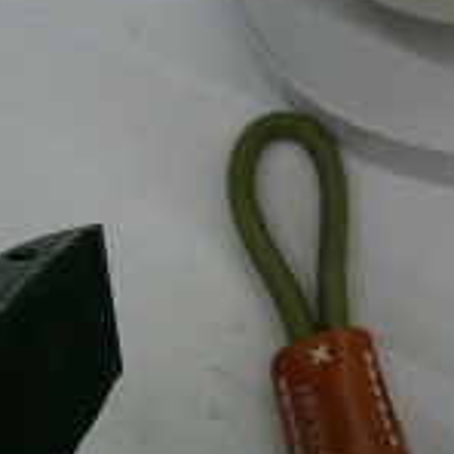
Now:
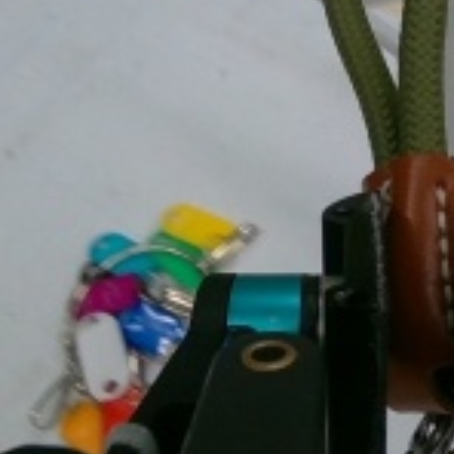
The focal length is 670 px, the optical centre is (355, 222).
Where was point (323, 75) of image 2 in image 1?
out of view
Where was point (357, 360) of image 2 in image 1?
on the gripper
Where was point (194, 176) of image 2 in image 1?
out of view
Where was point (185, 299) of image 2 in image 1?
out of view
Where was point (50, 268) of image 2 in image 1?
out of view
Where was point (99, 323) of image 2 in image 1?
out of view
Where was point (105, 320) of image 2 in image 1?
out of view
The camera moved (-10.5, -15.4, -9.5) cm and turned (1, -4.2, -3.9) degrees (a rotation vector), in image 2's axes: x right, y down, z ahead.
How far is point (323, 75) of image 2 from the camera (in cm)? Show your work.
Match in image 1: out of view, so can't triangulate
Depth by eye ≈ 41.4 cm
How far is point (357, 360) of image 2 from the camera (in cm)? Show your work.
Match in image 1: it moves with the camera, so can't triangulate
Depth by eye ≈ 7.8 cm
